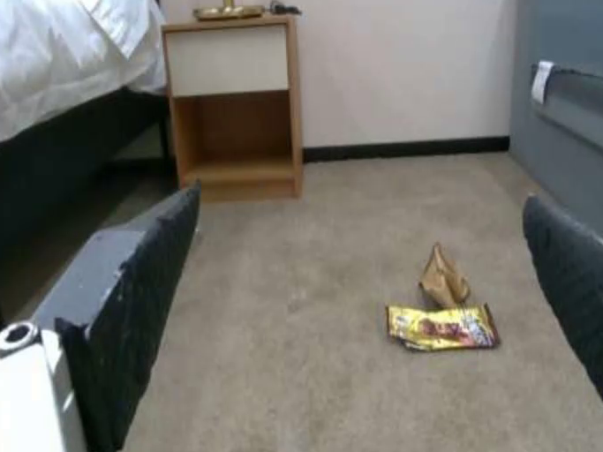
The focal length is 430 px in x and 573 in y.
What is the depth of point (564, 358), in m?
0.786
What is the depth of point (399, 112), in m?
1.725
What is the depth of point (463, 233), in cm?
119.8
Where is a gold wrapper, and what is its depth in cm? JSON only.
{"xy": [462, 327], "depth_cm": 84.1}
